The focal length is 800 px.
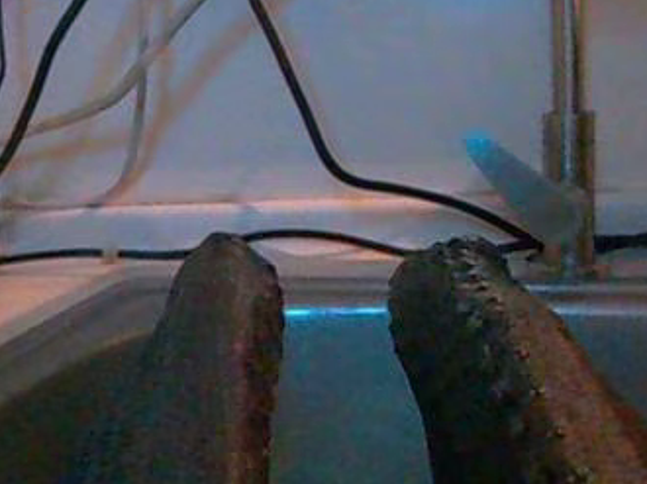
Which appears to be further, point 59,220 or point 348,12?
point 59,220

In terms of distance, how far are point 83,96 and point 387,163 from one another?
21.6 centimetres

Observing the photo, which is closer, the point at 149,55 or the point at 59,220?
the point at 149,55

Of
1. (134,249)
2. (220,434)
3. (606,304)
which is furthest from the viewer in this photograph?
(134,249)

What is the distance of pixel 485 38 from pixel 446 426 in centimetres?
41.0

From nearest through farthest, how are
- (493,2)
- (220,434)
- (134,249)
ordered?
(220,434) < (493,2) < (134,249)

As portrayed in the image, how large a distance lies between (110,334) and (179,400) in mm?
353

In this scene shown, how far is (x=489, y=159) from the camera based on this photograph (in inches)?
15.67

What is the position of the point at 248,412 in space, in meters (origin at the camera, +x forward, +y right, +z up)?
(0.068, -0.007, -0.015)

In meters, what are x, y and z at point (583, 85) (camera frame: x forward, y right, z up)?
(0.416, 0.135, 0.082)

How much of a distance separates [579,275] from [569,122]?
0.081m

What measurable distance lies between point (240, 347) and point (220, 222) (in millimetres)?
454

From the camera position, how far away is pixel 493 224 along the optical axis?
45.9 centimetres

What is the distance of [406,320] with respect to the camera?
0.318 feet

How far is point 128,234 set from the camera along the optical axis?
53.8 cm

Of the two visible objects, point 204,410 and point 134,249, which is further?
point 134,249

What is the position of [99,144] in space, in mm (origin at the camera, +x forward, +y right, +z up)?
(541, -157, 68)

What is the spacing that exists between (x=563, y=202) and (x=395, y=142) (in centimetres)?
12.5

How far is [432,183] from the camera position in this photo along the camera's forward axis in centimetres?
48.4

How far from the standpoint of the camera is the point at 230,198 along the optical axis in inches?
20.79

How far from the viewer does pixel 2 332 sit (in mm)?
409

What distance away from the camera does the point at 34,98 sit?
462 millimetres

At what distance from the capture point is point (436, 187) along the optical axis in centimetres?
48.5
